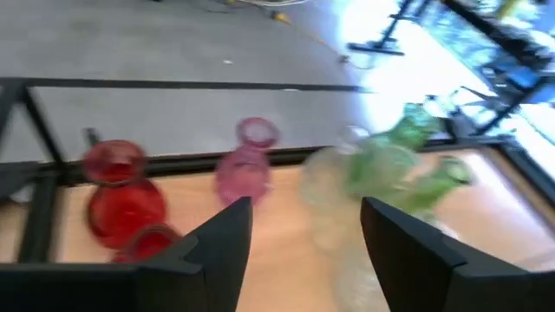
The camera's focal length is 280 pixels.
Horizontal alignment with the red translucent vase located at [126, 208] requires moving which way, left or right?
left

Please tell me the depth of the red translucent vase located at [126, 208] as seen from the camera. (Unit: cm)
23.2

